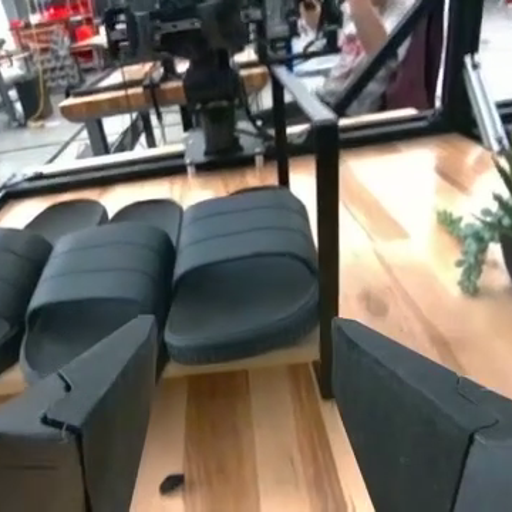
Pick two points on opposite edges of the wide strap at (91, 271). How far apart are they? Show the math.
Actual size ≈ 8.7 cm
Edge pixels: (42, 275), (172, 265)
Apparent size = √((172 - 42)² + (275 - 265)²) = 130 px
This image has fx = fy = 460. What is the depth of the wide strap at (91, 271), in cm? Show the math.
Distance from the camera = focal length × actual size / apparent size = 460 × 8.7 / 130 = 30.8 cm
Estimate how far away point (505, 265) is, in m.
0.367
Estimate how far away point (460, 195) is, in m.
0.529
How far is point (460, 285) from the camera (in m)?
0.382
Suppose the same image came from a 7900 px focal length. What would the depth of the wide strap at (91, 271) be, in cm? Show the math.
Distance from the camera = focal length × actual size / apparent size = 7900 × 8.7 / 130 = 528.7 cm
